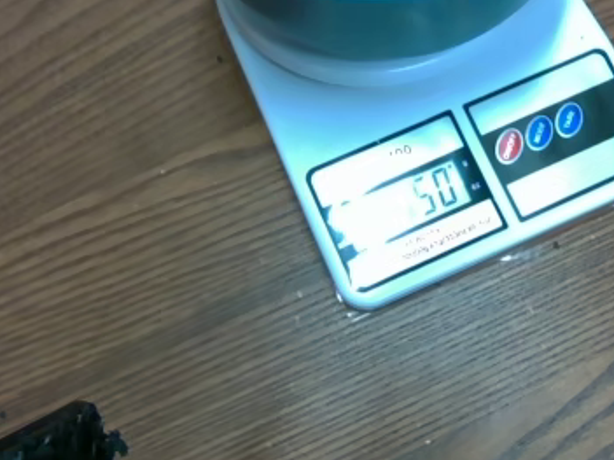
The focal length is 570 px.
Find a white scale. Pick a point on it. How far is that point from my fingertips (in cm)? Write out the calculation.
Where the fingertips would meet: at (381, 437), depth ≈ 9.5 cm
White scale: at (452, 149), depth ≈ 23.8 cm
Ahead = object depth - fingertip depth = 23.8 - 9.5 = 14.3 cm
Right of the fingertips ≈ 2.8 cm
Down from the fingertips ≈ -7.0 cm
Straight-line distance = √(ahead² + right² + down²) = √(14.3² + 2.8² + (-7.0)²) = 16.2 cm
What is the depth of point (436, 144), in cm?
23.9
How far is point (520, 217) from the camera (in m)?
0.234
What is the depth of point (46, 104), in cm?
27.2
